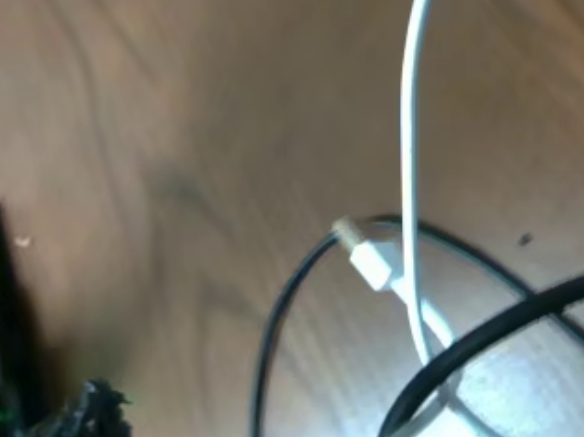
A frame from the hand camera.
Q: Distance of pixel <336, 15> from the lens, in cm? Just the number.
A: 32.2
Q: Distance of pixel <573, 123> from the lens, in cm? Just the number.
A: 22.6
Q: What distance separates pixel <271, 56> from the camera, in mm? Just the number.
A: 350
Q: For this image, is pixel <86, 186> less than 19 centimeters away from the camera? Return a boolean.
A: false
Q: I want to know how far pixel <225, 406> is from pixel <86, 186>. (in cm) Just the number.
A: 21.4
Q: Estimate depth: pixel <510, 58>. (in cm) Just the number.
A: 24.9
